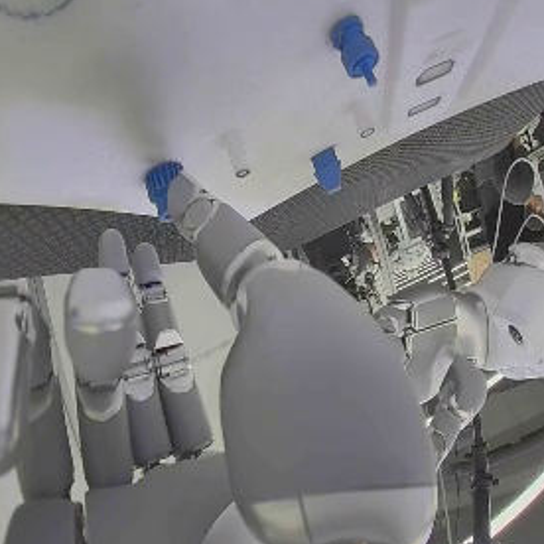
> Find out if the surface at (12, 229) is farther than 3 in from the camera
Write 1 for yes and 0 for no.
1
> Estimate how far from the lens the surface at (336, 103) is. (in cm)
14.0 cm
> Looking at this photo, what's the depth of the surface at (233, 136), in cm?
13.3 cm
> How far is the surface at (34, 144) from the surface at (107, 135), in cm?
2.9 cm
